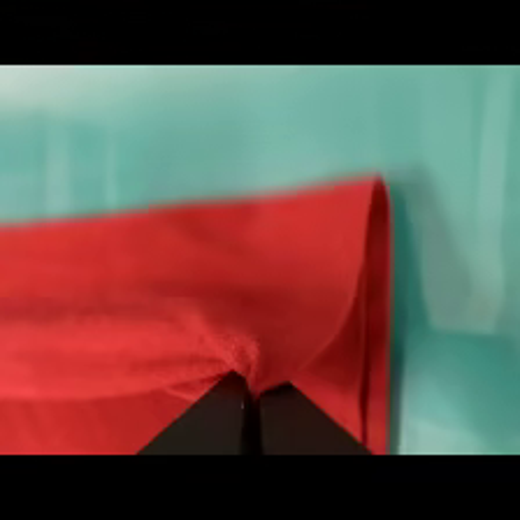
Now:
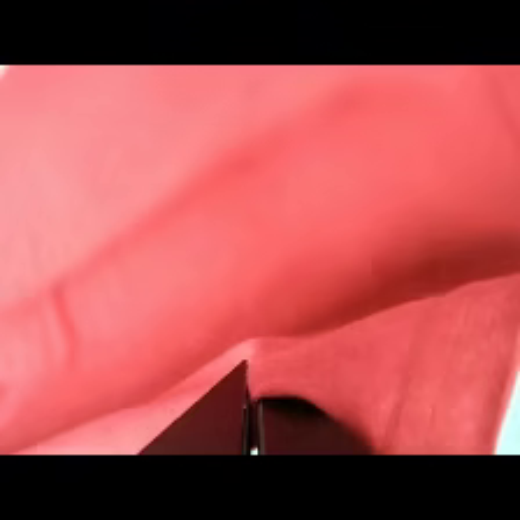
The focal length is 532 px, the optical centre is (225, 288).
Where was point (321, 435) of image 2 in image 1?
on the gripper
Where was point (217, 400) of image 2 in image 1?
on the gripper
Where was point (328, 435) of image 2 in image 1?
on the gripper
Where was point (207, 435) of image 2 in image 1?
on the gripper
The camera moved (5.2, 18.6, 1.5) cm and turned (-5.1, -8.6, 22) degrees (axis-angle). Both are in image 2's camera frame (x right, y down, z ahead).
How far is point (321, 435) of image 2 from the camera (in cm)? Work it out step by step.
Match in image 1: it moves with the camera, so can't triangulate
Depth ≈ 13.3 cm
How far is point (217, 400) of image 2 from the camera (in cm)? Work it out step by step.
Match in image 1: it moves with the camera, so can't triangulate
Depth ≈ 15.6 cm
